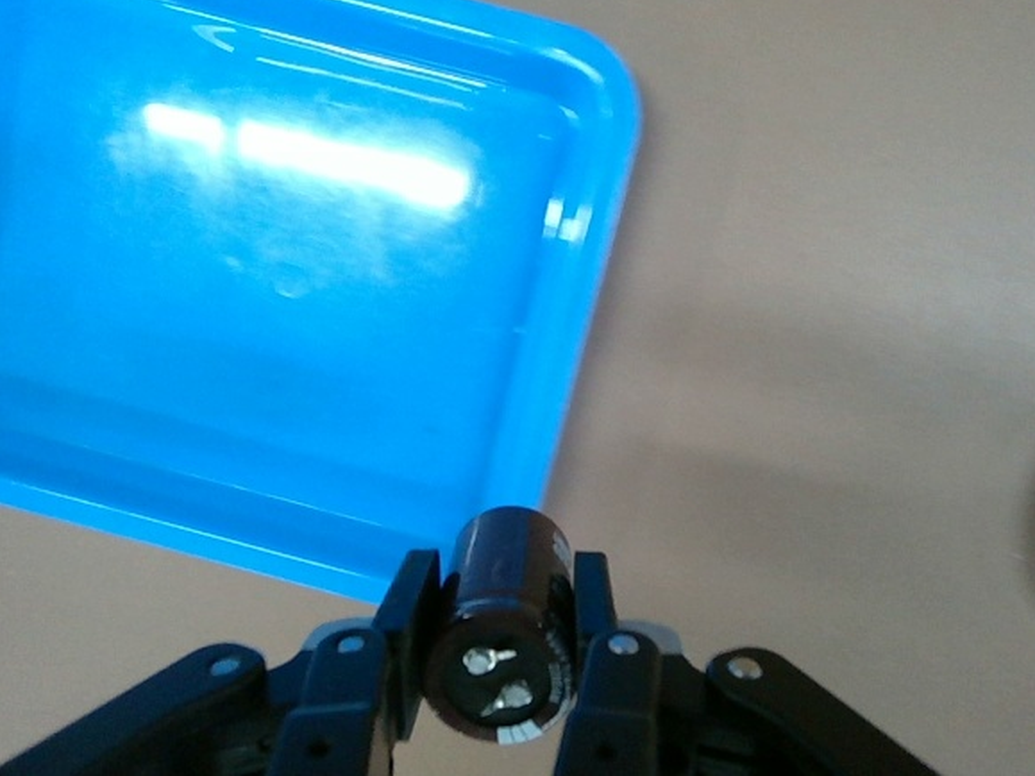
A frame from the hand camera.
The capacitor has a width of 0.025 m.
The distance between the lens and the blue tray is 0.320 m.
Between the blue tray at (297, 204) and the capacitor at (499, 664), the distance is 0.255 m.
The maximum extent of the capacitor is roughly 0.050 m.
